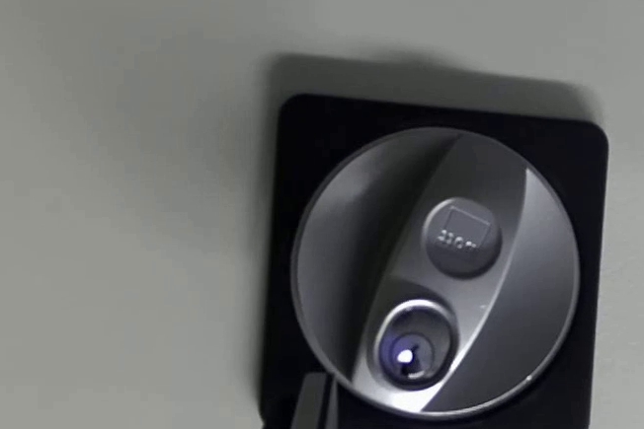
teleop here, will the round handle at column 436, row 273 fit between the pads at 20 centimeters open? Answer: yes
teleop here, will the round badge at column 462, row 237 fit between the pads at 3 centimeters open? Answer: yes
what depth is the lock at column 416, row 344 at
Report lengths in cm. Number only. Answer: 16.3
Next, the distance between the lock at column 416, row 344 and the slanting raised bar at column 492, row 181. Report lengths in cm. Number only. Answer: 4.5
